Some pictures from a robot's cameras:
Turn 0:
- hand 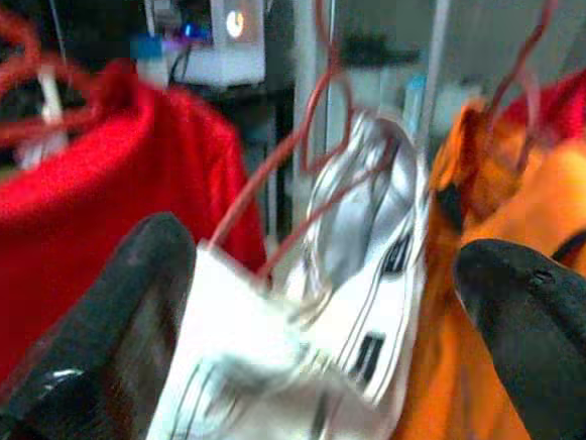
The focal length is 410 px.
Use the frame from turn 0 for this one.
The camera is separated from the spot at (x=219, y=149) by 12.9 inches.
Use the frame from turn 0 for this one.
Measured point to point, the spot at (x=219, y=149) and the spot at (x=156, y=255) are 10.2 inches apart.
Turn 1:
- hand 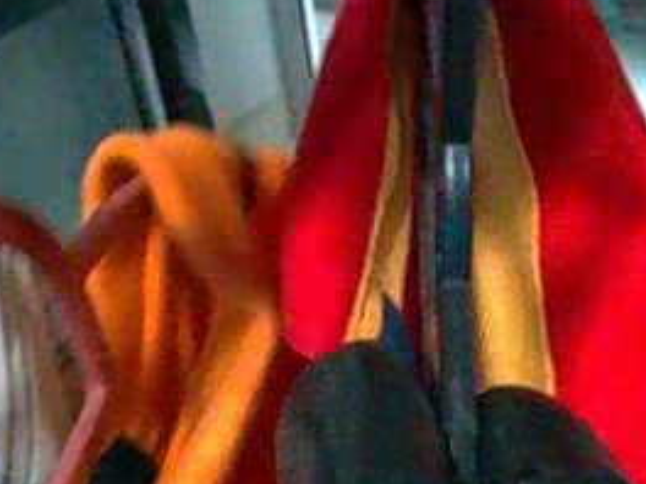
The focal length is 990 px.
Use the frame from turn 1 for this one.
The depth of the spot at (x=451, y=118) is 4.0 inches.
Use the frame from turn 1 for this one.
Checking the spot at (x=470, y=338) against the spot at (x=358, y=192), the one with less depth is the spot at (x=470, y=338).
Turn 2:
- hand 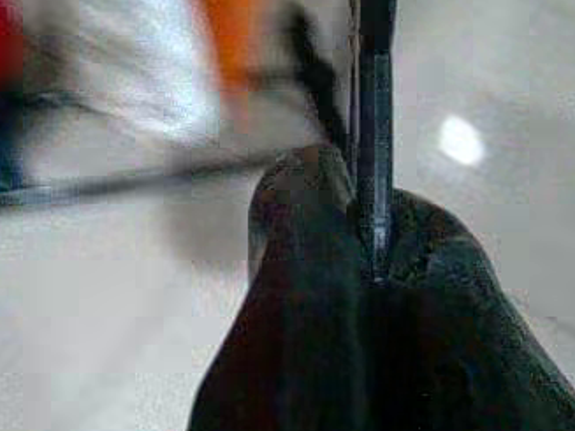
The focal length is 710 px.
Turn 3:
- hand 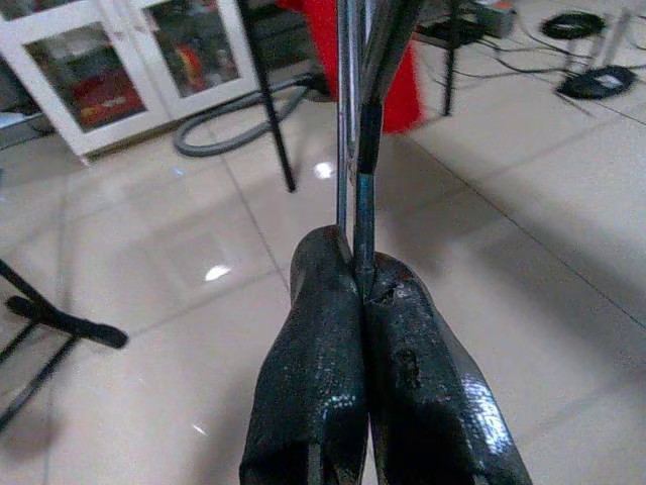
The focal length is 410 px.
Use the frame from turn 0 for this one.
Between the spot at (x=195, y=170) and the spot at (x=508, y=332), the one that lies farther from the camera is the spot at (x=195, y=170).
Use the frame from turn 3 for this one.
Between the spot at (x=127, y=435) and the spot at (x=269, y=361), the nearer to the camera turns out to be the spot at (x=269, y=361).
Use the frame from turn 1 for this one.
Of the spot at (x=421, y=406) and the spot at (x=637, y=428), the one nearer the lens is the spot at (x=421, y=406).
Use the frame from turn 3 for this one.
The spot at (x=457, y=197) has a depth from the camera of 39.5 inches.
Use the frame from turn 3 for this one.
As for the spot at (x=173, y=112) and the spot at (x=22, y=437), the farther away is the spot at (x=173, y=112).
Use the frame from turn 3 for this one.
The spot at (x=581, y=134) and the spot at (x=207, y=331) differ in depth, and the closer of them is the spot at (x=207, y=331).
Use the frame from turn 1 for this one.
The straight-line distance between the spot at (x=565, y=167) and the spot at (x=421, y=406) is 2.6 inches.
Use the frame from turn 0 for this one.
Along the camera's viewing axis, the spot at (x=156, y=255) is 3.1 inches out.
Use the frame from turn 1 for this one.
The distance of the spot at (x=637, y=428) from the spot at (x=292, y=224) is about 2.2 inches.
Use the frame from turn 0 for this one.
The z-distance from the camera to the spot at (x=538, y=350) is 3.0 inches.
